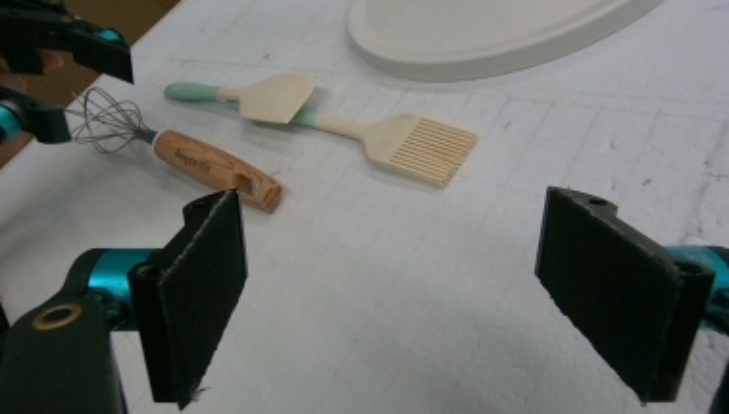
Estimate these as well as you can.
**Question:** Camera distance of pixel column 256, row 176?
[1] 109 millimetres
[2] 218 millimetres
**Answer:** 2

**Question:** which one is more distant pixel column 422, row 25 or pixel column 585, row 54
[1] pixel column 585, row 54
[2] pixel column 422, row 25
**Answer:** 2

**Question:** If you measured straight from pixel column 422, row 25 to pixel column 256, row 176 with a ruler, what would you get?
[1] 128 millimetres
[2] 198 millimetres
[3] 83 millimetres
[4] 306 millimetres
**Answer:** 1

